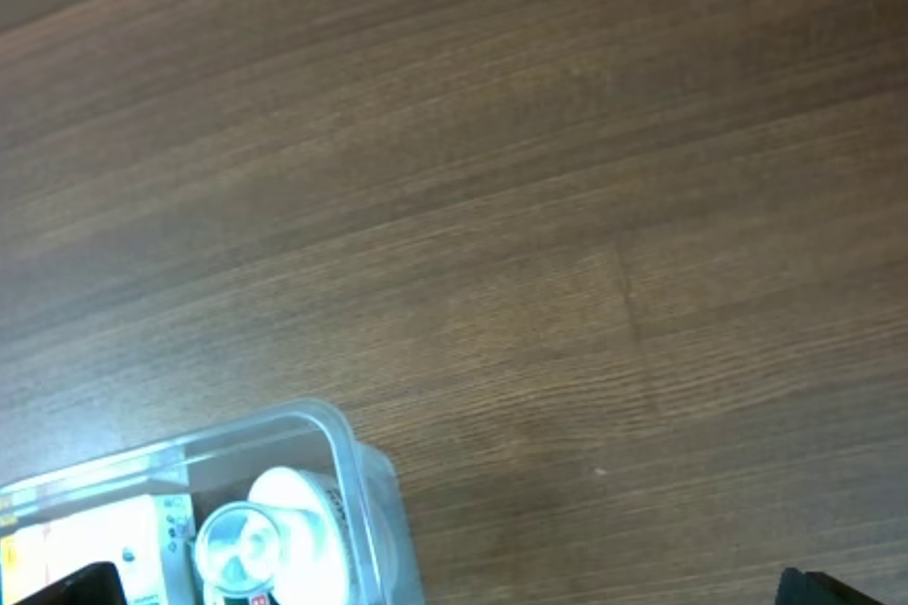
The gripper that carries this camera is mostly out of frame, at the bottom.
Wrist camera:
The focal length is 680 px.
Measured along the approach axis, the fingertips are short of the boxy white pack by one hundred eighty-five millimetres.
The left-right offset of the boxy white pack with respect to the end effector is one hundred sixty-two millimetres to the left.
